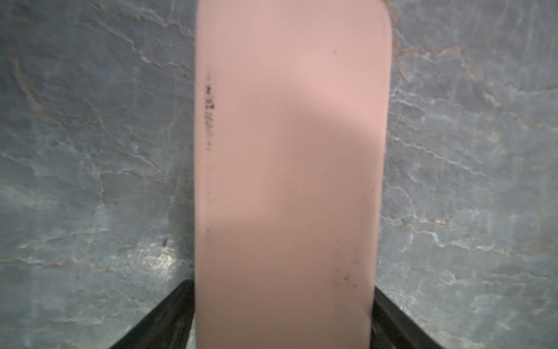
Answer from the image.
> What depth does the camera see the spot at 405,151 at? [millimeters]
108
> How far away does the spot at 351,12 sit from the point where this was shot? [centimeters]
6.8
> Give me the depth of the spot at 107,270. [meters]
0.091
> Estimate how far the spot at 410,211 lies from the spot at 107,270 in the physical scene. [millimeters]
159
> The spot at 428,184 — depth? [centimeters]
11.3
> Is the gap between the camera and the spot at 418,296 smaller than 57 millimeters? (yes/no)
No.
